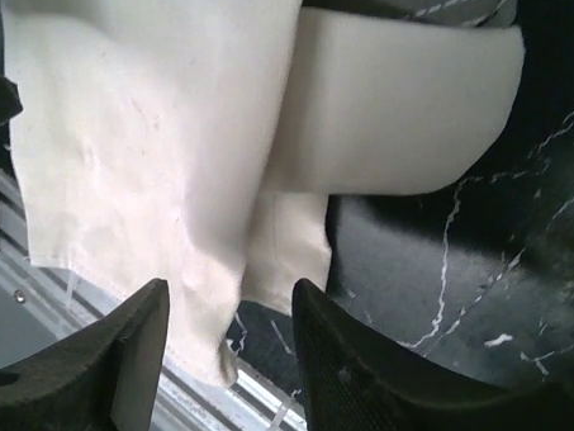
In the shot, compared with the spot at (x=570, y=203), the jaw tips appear lower.
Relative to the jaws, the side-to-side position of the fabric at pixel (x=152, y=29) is 26 millimetres to the left.
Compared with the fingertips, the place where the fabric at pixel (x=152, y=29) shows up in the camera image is higher.
